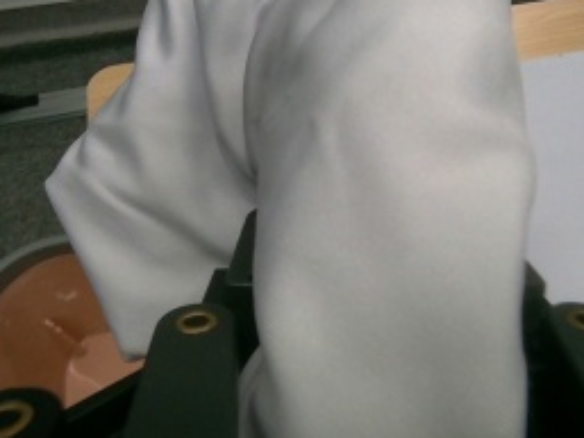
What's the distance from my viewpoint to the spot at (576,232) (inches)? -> 13.0 in.
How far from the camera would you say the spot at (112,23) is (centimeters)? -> 135.3 cm.
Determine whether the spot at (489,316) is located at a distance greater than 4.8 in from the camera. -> No.
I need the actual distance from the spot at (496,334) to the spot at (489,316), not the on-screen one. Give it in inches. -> 0.1 in.
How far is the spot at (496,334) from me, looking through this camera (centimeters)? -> 6.9 cm.
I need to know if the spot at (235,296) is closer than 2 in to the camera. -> No.
